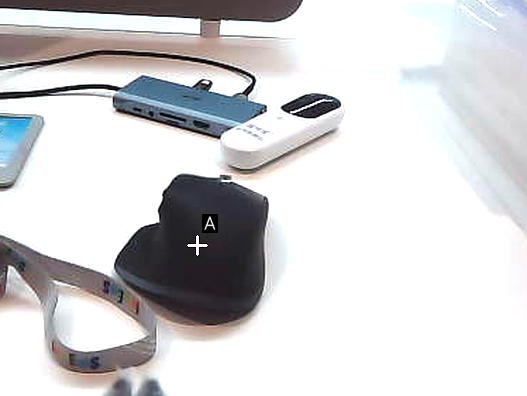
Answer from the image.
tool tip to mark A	238 millimetres
